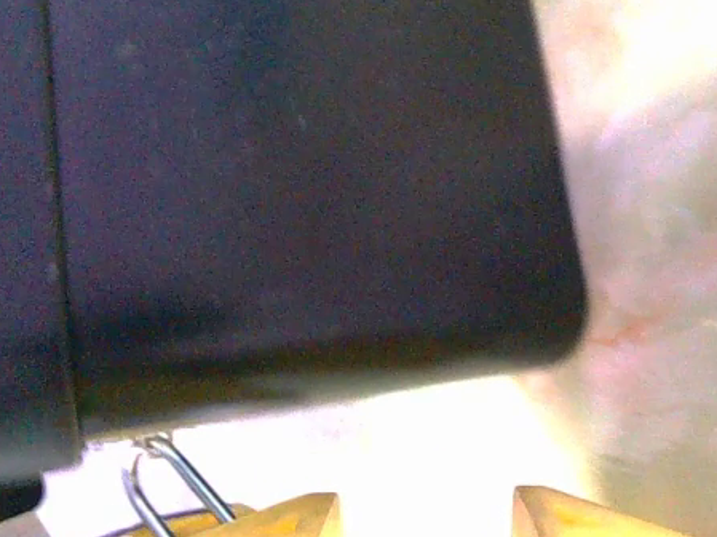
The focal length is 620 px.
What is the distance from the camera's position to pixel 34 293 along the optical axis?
2.70 inches

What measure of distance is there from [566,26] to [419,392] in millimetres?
90

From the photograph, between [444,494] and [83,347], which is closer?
[83,347]

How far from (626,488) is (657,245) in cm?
3.7

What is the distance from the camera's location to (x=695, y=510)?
0.252 ft

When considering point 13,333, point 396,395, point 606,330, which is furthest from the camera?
point 396,395

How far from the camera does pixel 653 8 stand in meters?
0.078

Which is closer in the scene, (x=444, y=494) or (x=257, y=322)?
(x=257, y=322)

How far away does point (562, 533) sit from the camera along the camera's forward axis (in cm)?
7.2

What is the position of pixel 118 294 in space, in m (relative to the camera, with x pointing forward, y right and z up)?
(0.071, -0.026, -0.003)

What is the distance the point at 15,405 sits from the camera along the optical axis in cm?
6.8

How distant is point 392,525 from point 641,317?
114 mm

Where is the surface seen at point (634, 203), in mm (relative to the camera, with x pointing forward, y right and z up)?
(84, 39, 9)

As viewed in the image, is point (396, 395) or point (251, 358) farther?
point (396, 395)

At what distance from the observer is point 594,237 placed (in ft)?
0.300

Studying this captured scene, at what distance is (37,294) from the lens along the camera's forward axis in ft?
0.225

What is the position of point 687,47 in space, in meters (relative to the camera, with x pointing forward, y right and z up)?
(0.074, 0.041, 0.028)

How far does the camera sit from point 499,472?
12.0 cm

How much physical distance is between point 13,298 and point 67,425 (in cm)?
1.5

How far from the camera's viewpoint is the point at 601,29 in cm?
8.8

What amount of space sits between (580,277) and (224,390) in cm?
5.4

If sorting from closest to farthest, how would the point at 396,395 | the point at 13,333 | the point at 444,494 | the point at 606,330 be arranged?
the point at 13,333 → the point at 606,330 → the point at 444,494 → the point at 396,395

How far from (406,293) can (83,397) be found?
39 mm
